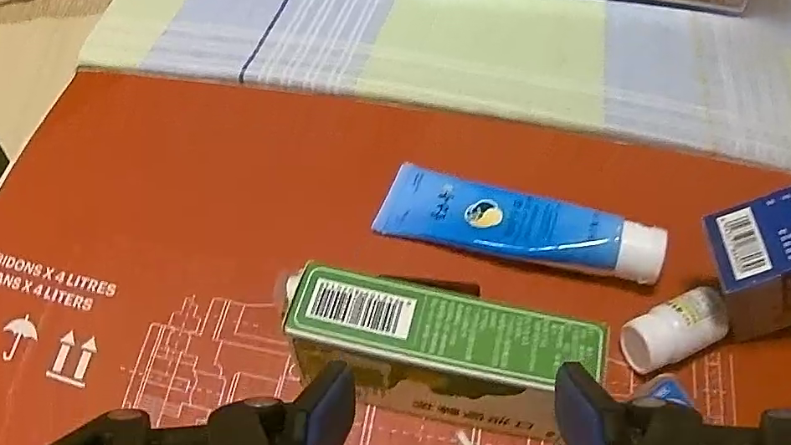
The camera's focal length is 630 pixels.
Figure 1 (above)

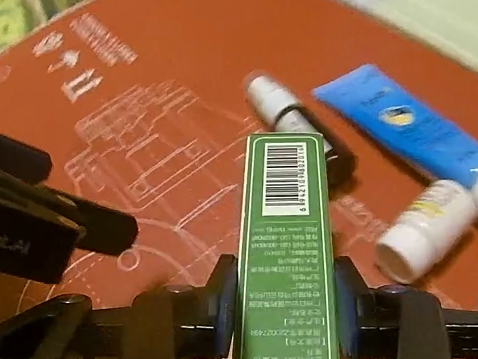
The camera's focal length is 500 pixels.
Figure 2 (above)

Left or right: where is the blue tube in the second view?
right
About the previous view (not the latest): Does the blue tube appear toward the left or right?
right
